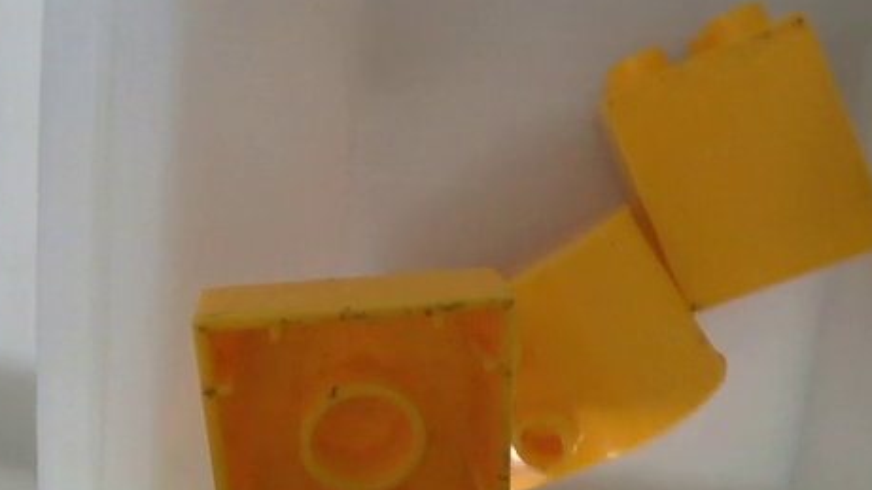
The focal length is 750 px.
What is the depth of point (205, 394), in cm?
7.4
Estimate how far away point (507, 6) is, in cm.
15.2
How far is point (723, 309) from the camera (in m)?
0.15
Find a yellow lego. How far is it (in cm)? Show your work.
Position in the image: (736, 140)
Opposite edges: (696, 40), (788, 276)
Apparent span = sqrt((788 - 696)^2 + (276 - 40)^2) = 253 px
Physical span: about 4.2 cm
Depth = focal length * physical span / apparent span = 750 * 4.2 / 253 = 12.5 cm
